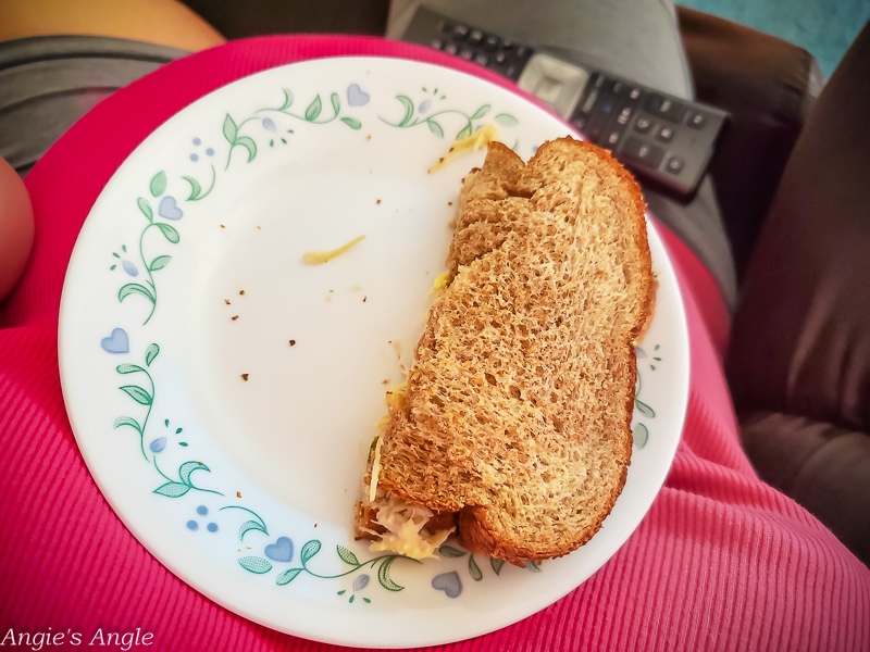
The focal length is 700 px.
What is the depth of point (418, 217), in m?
0.286
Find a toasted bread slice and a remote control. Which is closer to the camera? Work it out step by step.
Toasted bread slice: pixel (527, 356), depth ≈ 24.5 cm
Remote control: pixel (594, 104), depth ≈ 33.3 cm
Depths: 24.5 < 33.3
Closer to the camera: toasted bread slice
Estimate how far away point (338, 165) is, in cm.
28.6
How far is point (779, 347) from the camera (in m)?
0.301
